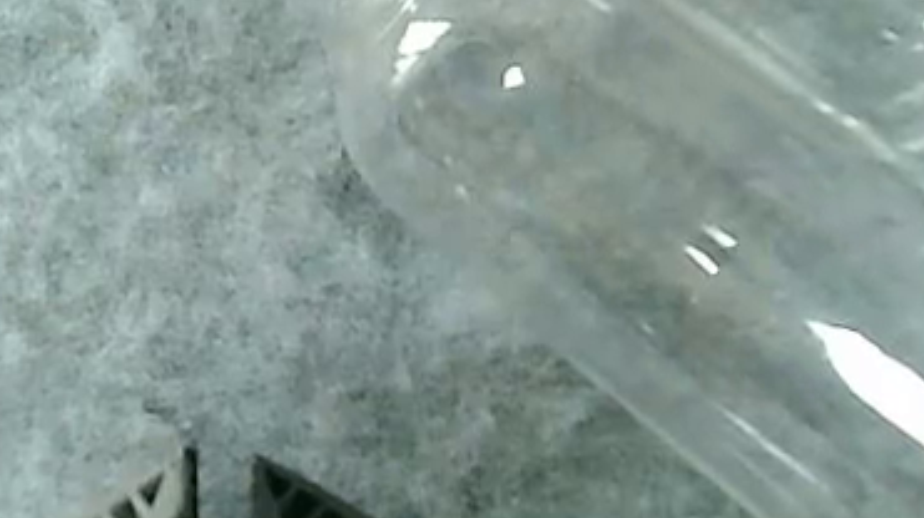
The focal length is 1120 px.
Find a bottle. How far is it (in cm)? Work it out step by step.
Pixel: (855, 352)
Opposite edges: (590, 377), (809, 96)
Size in the image = √((809 − 590)² + (377 − 96)²) = 356 px
Real size ≈ 4.7 cm
Depth = focal length × real size / size in the image = 1120 × 4.7 / 356 = 14.8 cm
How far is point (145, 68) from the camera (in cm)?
16.1
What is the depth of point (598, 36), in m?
0.15
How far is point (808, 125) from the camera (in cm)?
14.6
